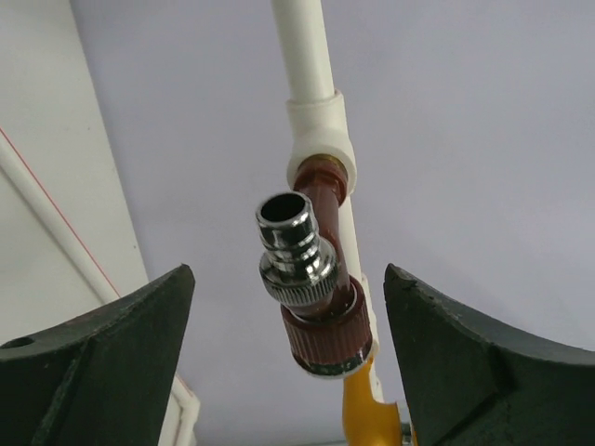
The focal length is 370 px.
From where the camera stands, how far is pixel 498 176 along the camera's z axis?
2.085 feet

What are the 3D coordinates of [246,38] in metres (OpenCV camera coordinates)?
(-0.087, -0.322, 0.621)

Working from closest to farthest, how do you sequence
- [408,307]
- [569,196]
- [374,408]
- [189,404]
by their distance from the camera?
1. [408,307]
2. [374,408]
3. [569,196]
4. [189,404]

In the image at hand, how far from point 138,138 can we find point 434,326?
688 mm

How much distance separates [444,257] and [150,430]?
651mm

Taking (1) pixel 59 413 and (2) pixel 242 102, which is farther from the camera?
(2) pixel 242 102

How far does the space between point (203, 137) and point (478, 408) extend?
65.5 centimetres

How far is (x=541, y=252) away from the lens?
25.92 inches

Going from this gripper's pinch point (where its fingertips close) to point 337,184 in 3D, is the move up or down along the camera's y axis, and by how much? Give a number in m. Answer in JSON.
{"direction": "up", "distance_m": 0.040}

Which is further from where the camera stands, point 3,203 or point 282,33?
point 3,203

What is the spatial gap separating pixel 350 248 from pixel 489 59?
1.725ft

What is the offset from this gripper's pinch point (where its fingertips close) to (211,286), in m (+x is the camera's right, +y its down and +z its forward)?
(-0.167, 0.101, 0.576)

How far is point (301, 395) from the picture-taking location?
76.5cm

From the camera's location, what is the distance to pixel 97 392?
3.02 inches

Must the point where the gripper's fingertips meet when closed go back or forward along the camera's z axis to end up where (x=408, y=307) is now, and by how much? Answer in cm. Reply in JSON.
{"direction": "back", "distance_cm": 3.0}

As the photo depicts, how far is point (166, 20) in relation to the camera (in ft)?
2.045

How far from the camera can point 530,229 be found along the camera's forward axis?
0.651 metres

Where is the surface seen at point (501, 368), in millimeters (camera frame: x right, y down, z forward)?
(38, 26, 67)

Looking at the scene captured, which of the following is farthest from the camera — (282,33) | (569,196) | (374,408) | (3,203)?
(569,196)

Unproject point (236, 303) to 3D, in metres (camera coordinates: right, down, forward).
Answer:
(-0.122, 0.155, 0.729)

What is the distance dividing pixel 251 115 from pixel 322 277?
0.590 meters

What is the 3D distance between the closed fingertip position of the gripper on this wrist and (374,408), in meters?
0.135

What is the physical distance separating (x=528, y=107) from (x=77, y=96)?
29.72 inches

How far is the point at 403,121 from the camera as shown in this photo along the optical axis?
24.74 inches

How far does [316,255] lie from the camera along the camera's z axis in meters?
0.104

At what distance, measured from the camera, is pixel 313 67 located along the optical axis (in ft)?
0.634

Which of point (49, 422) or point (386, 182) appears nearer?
point (49, 422)
